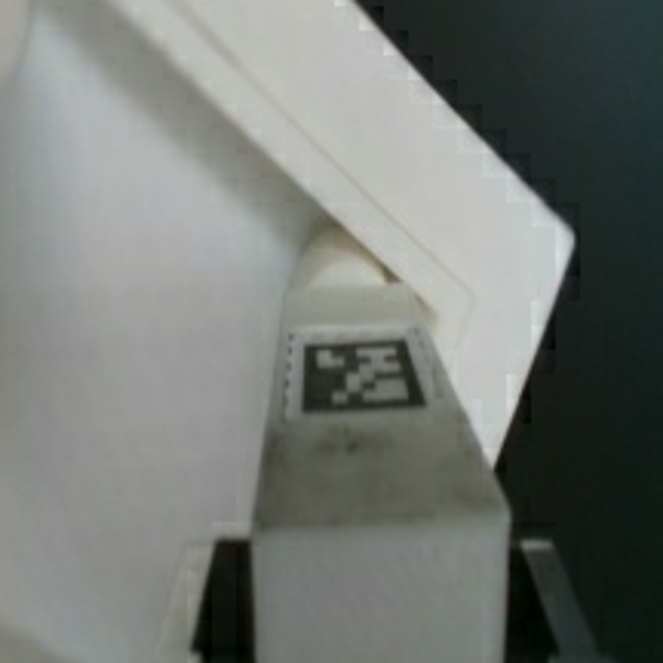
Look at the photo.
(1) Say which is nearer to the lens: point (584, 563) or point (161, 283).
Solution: Point (161, 283).
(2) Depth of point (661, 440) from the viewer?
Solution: 177 mm.
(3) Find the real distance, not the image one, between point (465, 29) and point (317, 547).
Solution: 116 mm.
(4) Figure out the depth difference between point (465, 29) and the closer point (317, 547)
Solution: 85 mm.
